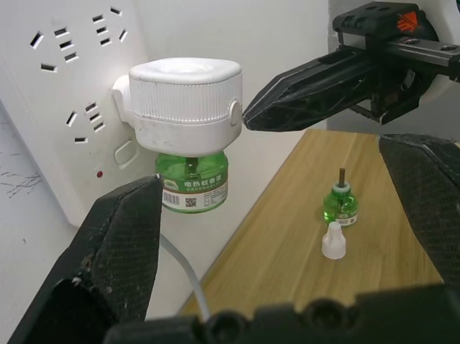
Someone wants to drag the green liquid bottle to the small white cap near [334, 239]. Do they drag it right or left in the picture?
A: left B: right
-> B
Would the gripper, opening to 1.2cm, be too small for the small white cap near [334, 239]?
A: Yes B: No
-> A
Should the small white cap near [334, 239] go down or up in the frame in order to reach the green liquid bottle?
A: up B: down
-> A
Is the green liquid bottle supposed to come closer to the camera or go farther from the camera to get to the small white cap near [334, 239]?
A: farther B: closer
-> A
